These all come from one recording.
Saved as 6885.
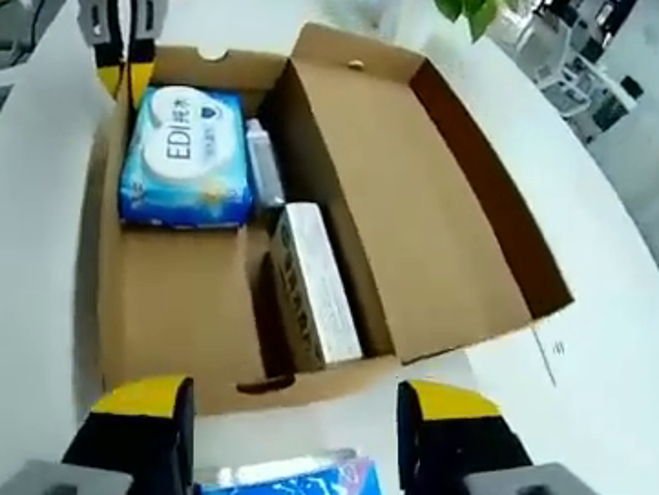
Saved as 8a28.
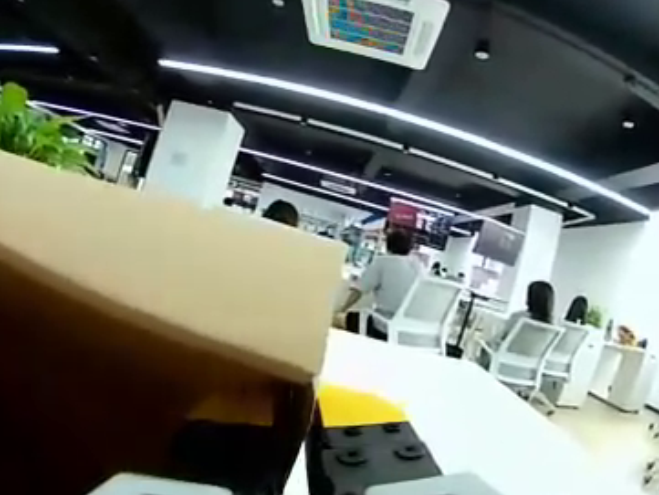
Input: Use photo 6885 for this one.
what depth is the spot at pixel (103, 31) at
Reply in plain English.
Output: Roughly 23.2 cm.
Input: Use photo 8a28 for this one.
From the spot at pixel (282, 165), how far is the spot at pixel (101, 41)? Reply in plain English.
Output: The distance is about 276.5 cm.
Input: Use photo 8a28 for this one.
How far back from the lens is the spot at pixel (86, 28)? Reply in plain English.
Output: Roughly 298.9 cm.
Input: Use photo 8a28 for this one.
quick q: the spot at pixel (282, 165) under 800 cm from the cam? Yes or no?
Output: yes
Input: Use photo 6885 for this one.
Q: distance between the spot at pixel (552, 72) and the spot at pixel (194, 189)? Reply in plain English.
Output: They're about 294.2 cm apart.
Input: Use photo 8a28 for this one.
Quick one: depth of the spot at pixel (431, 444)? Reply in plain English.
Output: That's 45.9 cm.
